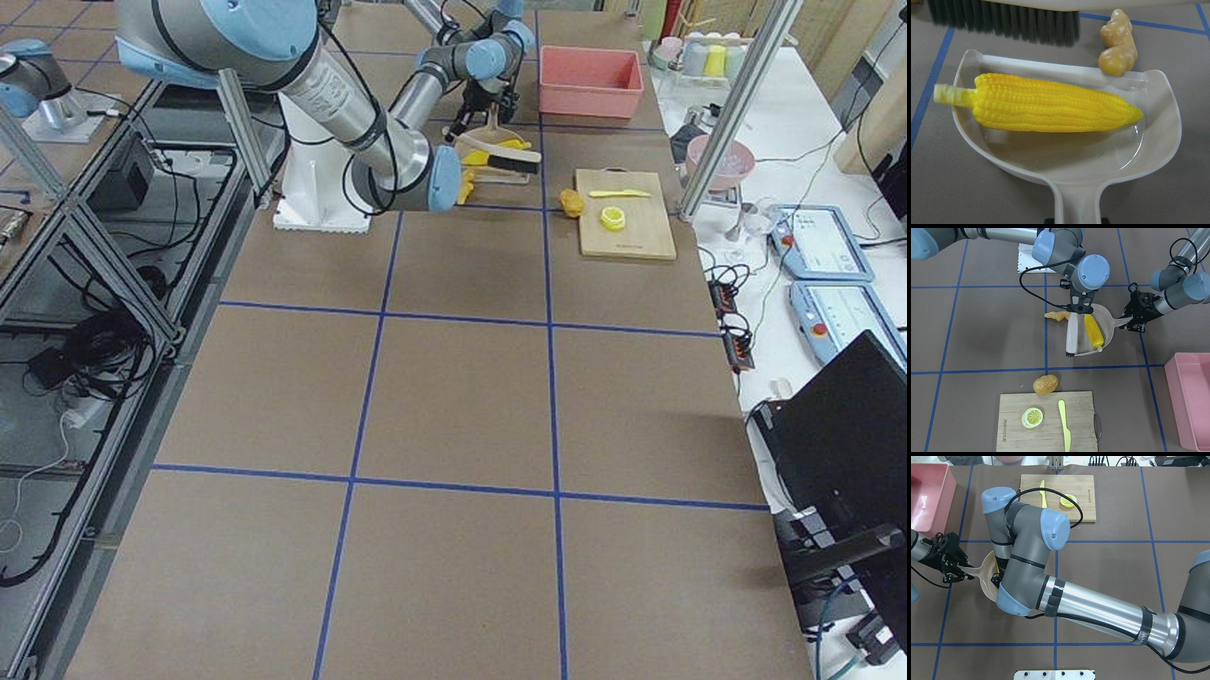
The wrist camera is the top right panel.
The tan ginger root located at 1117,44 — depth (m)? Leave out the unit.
0.288
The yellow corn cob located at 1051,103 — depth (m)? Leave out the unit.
0.191
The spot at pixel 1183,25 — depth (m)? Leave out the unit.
0.359
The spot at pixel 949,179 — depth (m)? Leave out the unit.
0.206
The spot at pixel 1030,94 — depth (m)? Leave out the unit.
0.187
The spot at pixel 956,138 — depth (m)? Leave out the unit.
0.224
